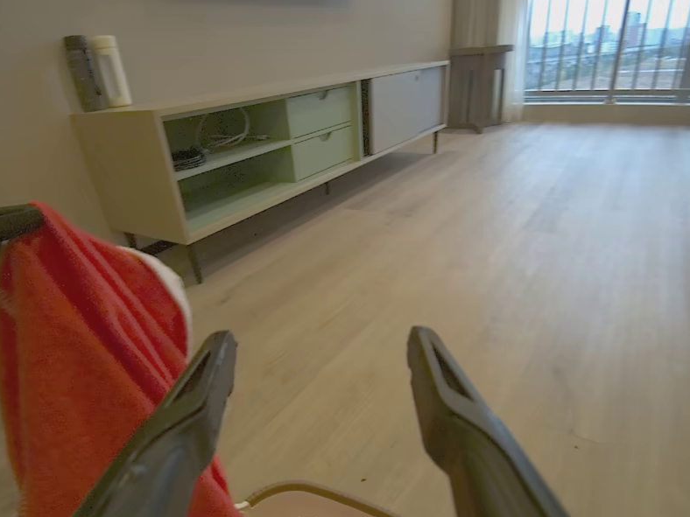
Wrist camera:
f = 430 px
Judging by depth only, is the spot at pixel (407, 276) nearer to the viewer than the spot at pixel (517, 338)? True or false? false
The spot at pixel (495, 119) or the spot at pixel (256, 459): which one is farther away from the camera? Looks like the spot at pixel (495, 119).
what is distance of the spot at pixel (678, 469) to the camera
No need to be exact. I'd say 672 mm.
